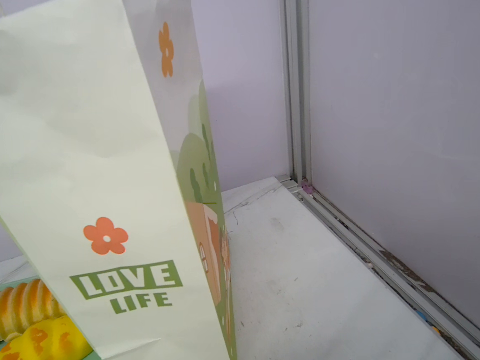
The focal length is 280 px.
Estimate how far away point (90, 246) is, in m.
0.172
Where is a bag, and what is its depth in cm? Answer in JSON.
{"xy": [92, 175], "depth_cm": 14.9}
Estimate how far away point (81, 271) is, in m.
0.184
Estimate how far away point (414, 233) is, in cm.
33.5
